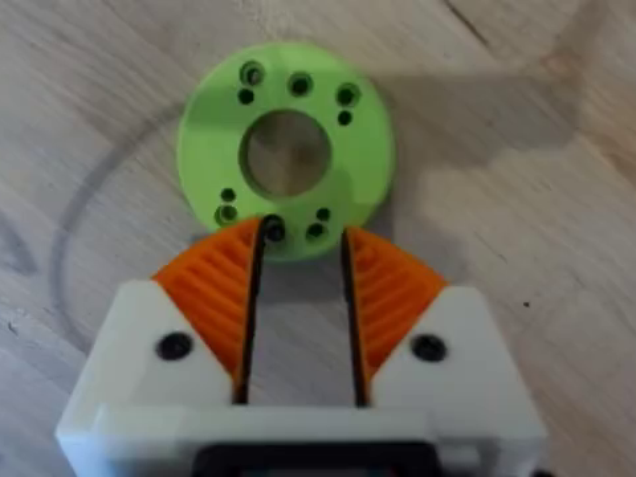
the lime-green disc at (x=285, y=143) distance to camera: 8.5 in
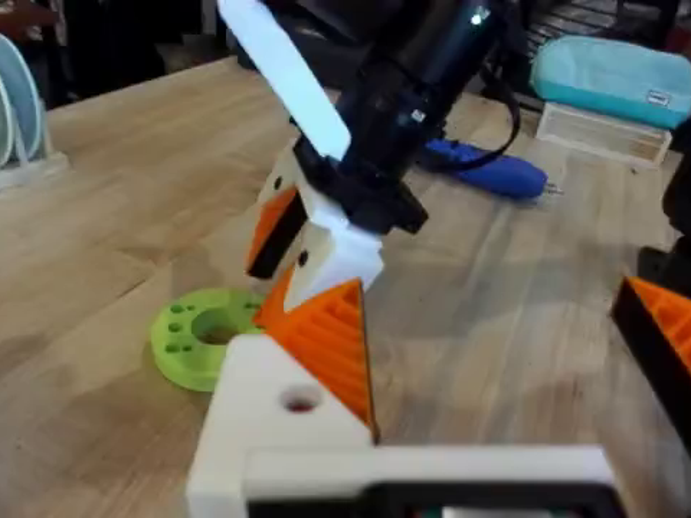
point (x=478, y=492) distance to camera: 3.9 in
